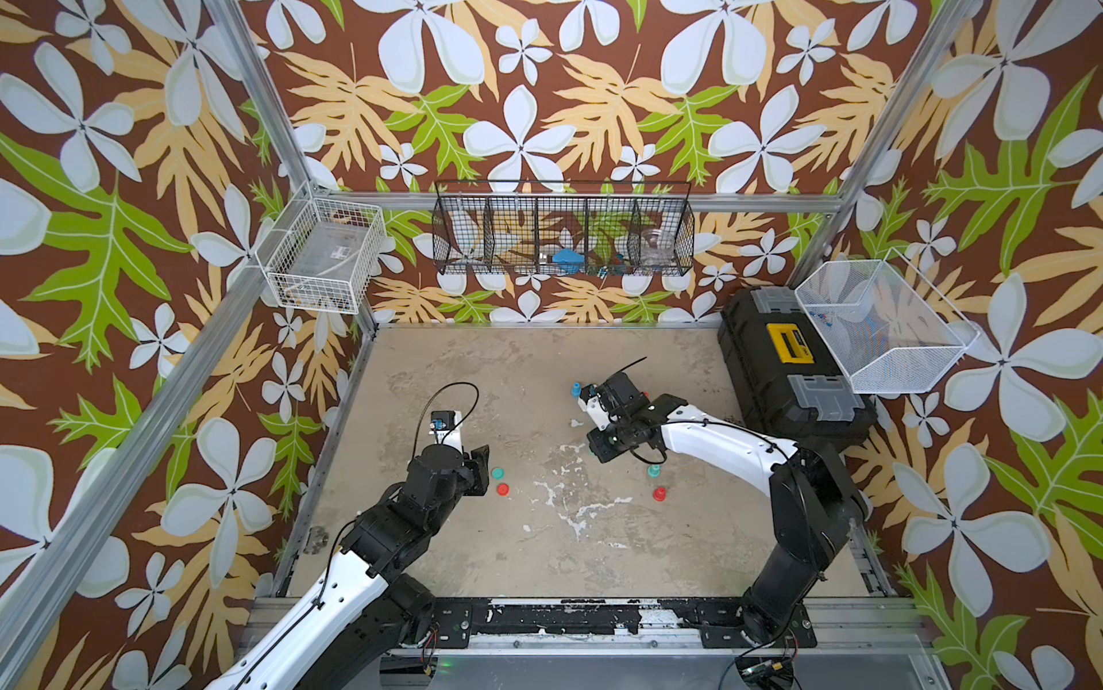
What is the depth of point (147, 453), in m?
0.539
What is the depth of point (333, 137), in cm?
86.3
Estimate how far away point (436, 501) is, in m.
0.564
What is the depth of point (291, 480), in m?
0.902
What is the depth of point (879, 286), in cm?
86.5
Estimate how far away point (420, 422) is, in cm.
54.0
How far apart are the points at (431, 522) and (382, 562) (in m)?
0.087
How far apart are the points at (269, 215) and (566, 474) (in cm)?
80.4
